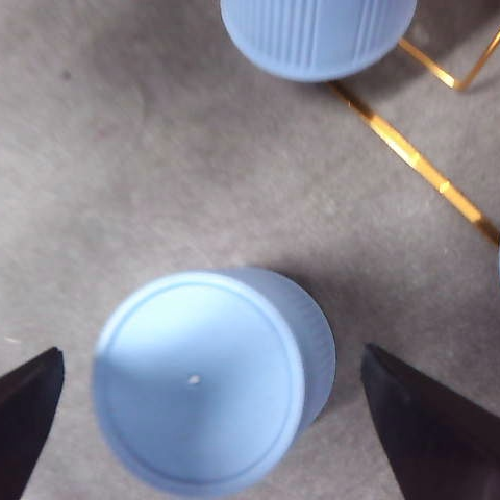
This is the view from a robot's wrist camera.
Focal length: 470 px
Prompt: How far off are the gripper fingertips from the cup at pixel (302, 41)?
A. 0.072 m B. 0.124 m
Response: B. 0.124 m

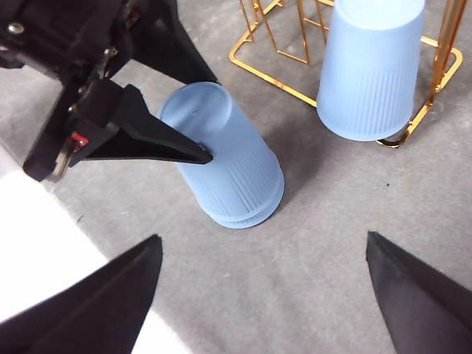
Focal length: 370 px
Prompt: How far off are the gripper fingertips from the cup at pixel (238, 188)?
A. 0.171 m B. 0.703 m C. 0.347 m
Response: A. 0.171 m

